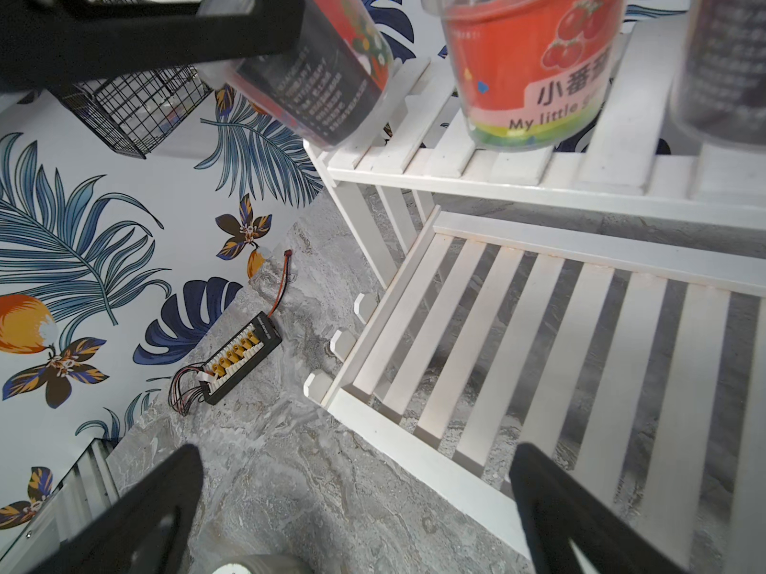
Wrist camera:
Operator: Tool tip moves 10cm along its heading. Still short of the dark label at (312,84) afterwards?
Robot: No
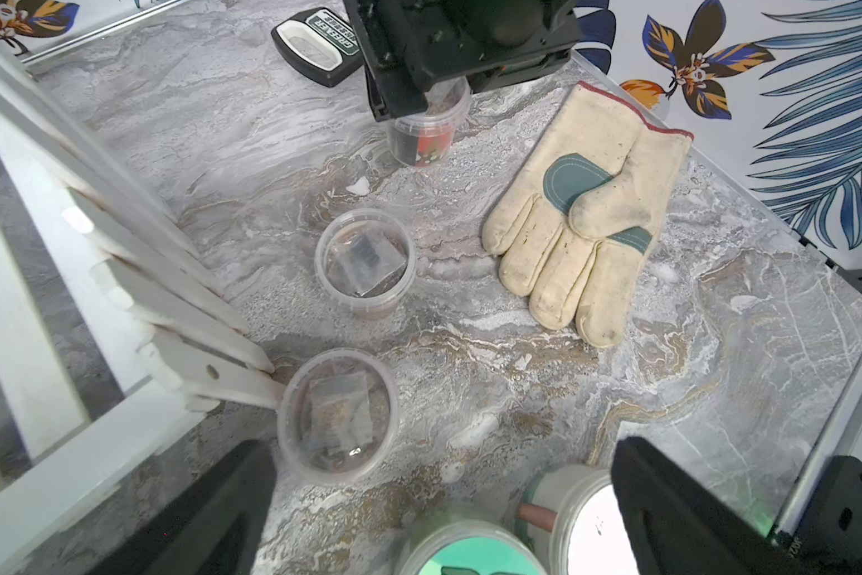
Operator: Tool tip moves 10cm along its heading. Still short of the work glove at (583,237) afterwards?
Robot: Yes
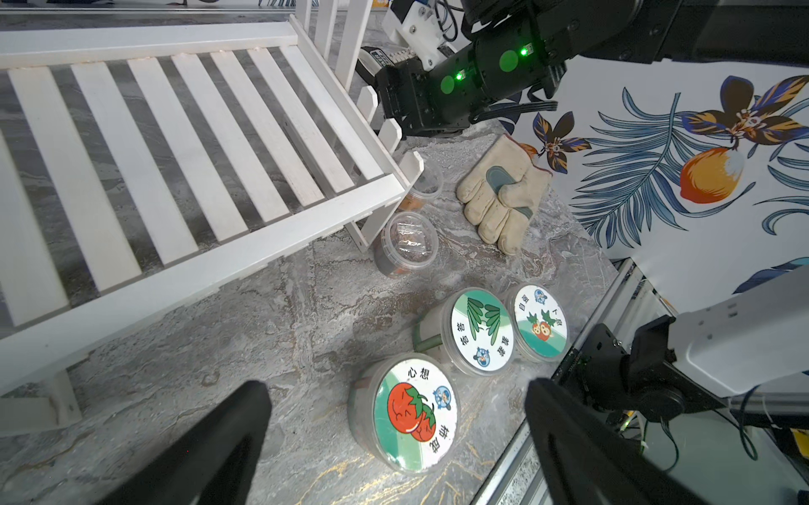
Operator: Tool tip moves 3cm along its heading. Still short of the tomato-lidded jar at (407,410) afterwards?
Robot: Yes
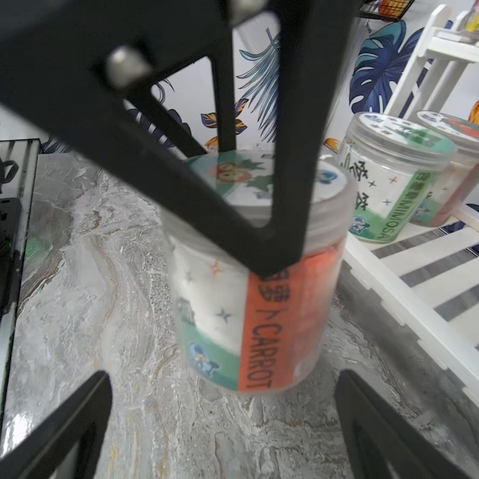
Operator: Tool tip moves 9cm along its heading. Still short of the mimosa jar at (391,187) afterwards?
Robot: Yes
